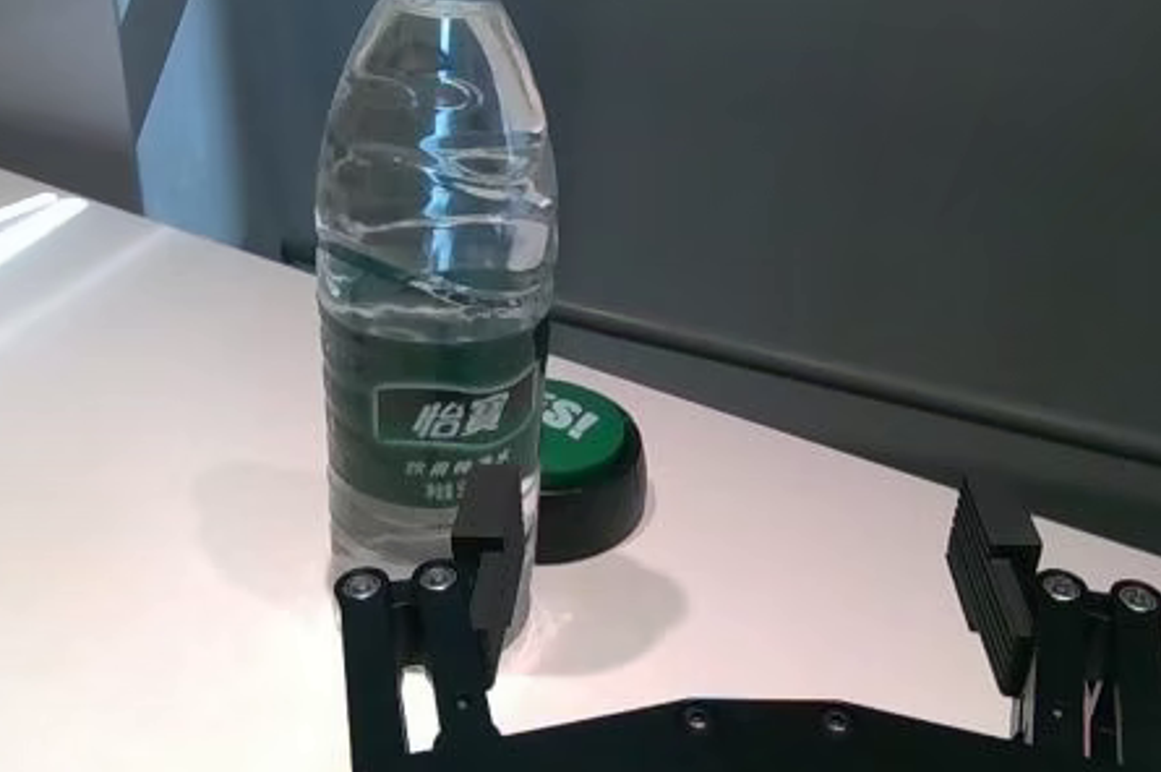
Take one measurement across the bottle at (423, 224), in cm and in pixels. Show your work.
Actual span ~ 5.5 cm
Endpoints: (316, 224), (554, 224)
Span in pixels = 554 - 316 = 238 px
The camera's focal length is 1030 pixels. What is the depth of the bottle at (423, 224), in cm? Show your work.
Depth = focal length * actual span / span in pixels = 1030 * 5.5 / 238 = 23.8 cm
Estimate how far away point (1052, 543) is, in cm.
41.6
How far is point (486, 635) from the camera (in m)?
0.143
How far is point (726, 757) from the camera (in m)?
0.109
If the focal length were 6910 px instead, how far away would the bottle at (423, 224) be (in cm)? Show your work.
Depth = focal length * actual span / span in pixels = 6910 * 5.5 / 238 = 159.7 cm
